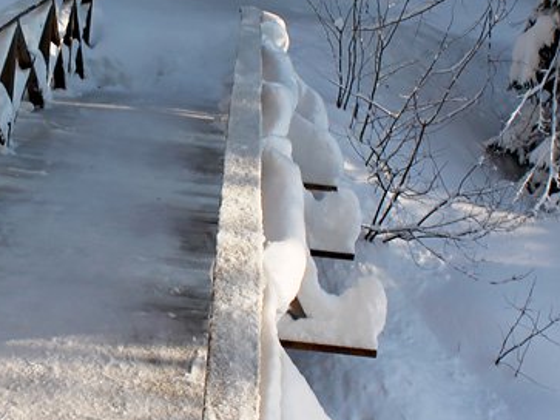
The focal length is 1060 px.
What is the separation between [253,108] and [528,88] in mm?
5397

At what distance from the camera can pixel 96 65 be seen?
10477 millimetres

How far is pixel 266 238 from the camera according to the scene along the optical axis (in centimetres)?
411

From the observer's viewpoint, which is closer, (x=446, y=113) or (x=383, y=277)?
(x=383, y=277)

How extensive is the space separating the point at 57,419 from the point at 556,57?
620 centimetres

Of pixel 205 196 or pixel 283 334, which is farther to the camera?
pixel 205 196

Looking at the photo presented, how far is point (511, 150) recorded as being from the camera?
10283 millimetres

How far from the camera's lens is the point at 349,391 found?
5978 mm

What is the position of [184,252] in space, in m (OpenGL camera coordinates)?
(-0.47, -0.21, -5.16)

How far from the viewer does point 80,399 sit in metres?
3.74

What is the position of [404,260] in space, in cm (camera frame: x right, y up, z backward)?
(81, -33, -729)

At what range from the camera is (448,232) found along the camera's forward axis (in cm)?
773

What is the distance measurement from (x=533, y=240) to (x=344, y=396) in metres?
2.76

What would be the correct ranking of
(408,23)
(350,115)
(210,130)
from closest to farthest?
(210,130) < (350,115) < (408,23)

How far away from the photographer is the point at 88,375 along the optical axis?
389cm

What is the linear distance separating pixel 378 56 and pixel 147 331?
5.49 meters

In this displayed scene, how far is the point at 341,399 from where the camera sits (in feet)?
19.5

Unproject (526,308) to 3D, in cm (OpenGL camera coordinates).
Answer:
(151, -60, -698)

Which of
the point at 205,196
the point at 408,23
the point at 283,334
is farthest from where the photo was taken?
the point at 408,23

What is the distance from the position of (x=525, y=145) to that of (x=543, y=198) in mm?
2260

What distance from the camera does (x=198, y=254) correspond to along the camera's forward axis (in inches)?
203

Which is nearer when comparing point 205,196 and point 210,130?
point 205,196

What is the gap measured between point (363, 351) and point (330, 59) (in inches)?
269
